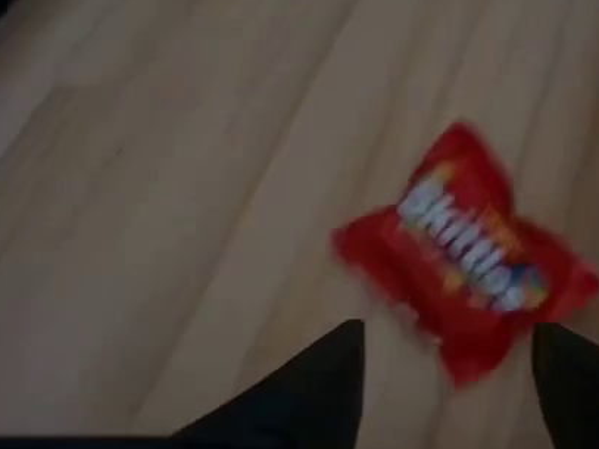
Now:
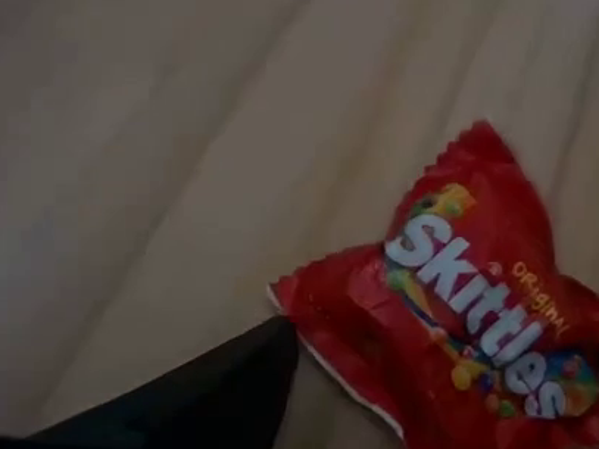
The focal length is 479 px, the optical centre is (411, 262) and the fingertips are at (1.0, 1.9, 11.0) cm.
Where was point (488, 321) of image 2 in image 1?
[467, 248]
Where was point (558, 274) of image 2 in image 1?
[515, 215]
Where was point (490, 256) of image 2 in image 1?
[468, 205]
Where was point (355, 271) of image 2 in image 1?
[380, 222]
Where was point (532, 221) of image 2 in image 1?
[495, 182]
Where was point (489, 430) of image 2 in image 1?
[471, 317]
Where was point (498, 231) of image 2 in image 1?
[473, 189]
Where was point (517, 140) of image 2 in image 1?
[494, 117]
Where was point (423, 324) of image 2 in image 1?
[424, 252]
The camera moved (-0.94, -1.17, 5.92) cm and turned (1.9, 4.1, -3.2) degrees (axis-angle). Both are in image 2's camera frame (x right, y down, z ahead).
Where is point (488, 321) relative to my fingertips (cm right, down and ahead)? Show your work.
In image 1: (467, 248)
Lens distortion: small
Without the rotation = (467, 248) rotated by (-1.9, -4.1, 3.2) degrees = (433, 266)
Disparity in x = 433 - 488 = -55 px
Pixels from centre = 433 - 411 = 22 px
Depth = (focal length * move right - pixels from centre * move ahead) / disparity = (479 * (-0.94) - 22 * 5.92) / (-55) = (-450.26 - 130.24) / (-55) = -580.5 / (-55) = 10.6 cm
Right of the camera = (x - centre x) * depth / focal length = (488 - 411) * 10.6 / 479 = 1.7 cm
Down from the camera = (y - centre y) * depth / focal length = (321 - 262) * 10.6 / 479 = 1.3 cm
From the fingertips = (right, down, depth) - fingertips = (1.7, 1.3, 10.6) - (1.0, 1.9, 11.0) = (0.7, -0.6, -0.4) cm
Would closing now pinch that exact spot? yes
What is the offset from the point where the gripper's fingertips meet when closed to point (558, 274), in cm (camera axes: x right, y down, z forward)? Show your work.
In image 1: (515, 215)
Lens distortion: small
Without the rotation = (515, 215) rotated by (-1.9, -4.1, 3.2) degrees = (481, 236)
Disparity in x = 481 - 558 = -77 px
Pixels from centre = 481 - 411 = 70 px
Depth = (focal length * move right - pixels from centre * move ahead) / disparity = (479 * (-0.94) - 70 * 5.92) / (-77) = (-450.26 - 414.4) / (-77) = -864.66 / (-77) = 11.2 cm
Right of the camera = (x - centre x) * depth / focal length = (558 - 411) * 11.2 / 479 = 3.4 cm
Down from the camera = (y - centre y) * depth / focal length = (274 - 262) * 11.2 / 479 = 0.3 cm
From the fingertips = (right, down, depth) - fingertips = (3.4, 0.3, 11.2) - (1.0, 1.9, 11.0) = (2.4, -1.6, 0.2) cm
Would closing now pinch that exact spot? maybe
